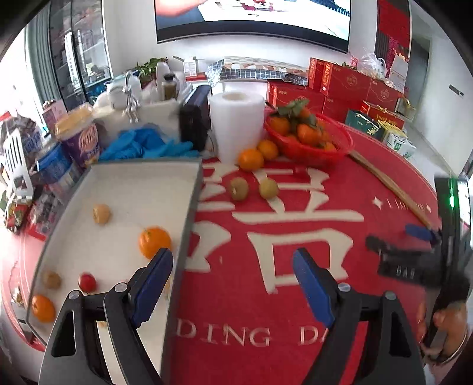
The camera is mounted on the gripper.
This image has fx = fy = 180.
If you rotated this photo by 180 degrees, would the paper roll near (x=237, y=114) be the higher of the two, compared with the yellow-green fruit near (x=268, y=187)? -> no
When carrying the paper roll near (x=237, y=114) past obstacles, does the arm need less clearance than with the yellow-green fruit near (x=268, y=187)? -> no
To keep the red cherry tomato near (x=87, y=284) from colliding with the yellow-green fruit near (x=268, y=187), which sideways direction in the image should it not be moved, left or right? -> right
To grab the orange near (x=153, y=238), should the gripper move toward the right or left side of the image? -> left
Would the orange near (x=153, y=238) get closer to the centre if the camera's view shifted right? -> no
